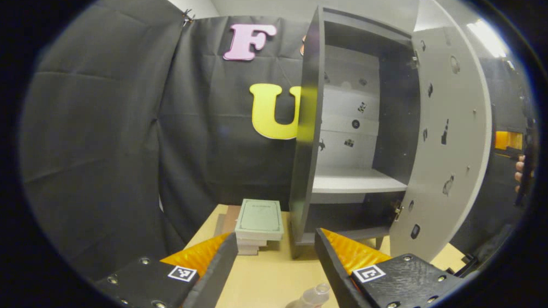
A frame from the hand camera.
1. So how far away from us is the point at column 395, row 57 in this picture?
From where the picture was taken, the point at column 395, row 57 is about 499 millimetres away.
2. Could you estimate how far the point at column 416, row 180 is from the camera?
Looking through the camera, the point at column 416, row 180 is about 419 millimetres away.
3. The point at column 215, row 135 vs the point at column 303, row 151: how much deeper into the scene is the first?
Relative to the point at column 303, row 151, the point at column 215, row 135 is further back by 321 millimetres.
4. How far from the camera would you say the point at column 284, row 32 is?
From the lens, the point at column 284, row 32 is about 854 millimetres away.
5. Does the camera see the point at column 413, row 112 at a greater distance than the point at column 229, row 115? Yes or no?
no
